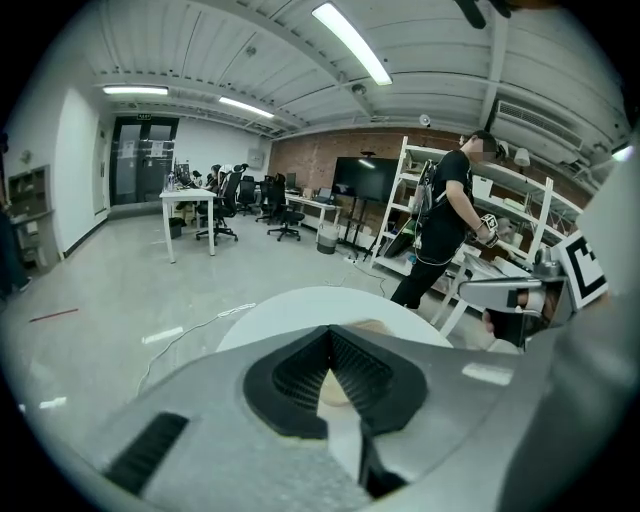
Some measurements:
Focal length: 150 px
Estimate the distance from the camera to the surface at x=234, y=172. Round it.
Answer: About 1.9 metres
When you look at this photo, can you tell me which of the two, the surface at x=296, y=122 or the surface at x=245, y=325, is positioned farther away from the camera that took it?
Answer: The surface at x=296, y=122
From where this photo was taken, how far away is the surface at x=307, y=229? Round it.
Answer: About 3.6 metres
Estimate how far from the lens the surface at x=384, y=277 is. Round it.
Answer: About 2.0 metres
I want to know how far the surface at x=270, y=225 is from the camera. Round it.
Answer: About 3.3 metres
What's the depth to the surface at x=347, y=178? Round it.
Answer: About 2.5 metres
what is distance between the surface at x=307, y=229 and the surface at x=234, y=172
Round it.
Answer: About 2.0 metres
